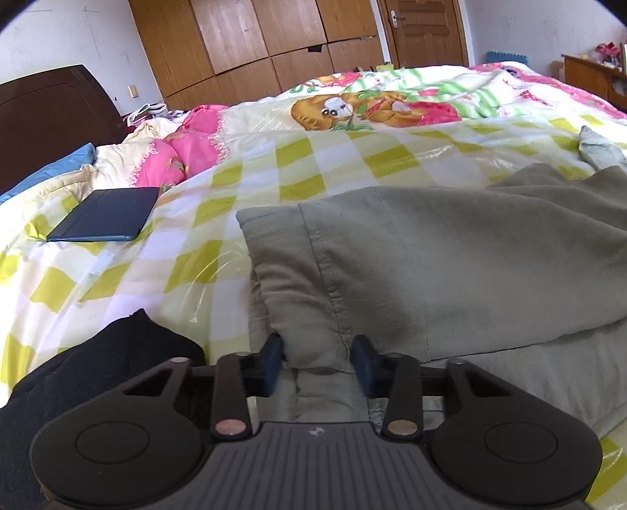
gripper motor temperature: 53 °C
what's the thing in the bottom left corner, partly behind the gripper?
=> It's a piece of black fabric.
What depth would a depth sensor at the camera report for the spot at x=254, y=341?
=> From where the picture was taken, the spot at x=254, y=341 is about 17.7 centimeters away.
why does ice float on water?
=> Ice is less dense than liquid water because its molecules spread out as it freezes.
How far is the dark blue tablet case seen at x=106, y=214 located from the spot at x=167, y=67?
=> The straight-line distance between the dark blue tablet case seen at x=106, y=214 and the spot at x=167, y=67 is 194.0 centimeters.
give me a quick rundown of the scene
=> A gripper is over a bed with a yellow and white checked cover, facing a folded grey-khaki cloth. A dark flat case, some black fabric and colourful bedding are also on the bed. Wooden cabinets and a door are at the back of the room.
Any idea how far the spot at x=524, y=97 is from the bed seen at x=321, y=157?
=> Measured point to point, the spot at x=524, y=97 and the bed seen at x=321, y=157 are 61.9 centimeters apart.
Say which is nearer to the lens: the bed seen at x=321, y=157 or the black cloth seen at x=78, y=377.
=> Of the bed seen at x=321, y=157 and the black cloth seen at x=78, y=377, the camera is closer to the black cloth.
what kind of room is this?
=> A bedroom
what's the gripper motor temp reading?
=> 53 °C
